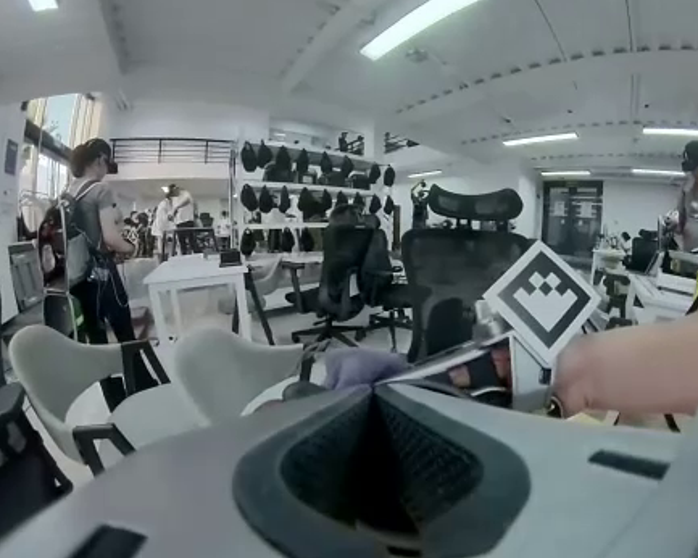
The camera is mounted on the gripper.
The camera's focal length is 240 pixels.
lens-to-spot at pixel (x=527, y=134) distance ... 3.45 m
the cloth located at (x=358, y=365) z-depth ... 0.20 m
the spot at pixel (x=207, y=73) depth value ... 2.10 m
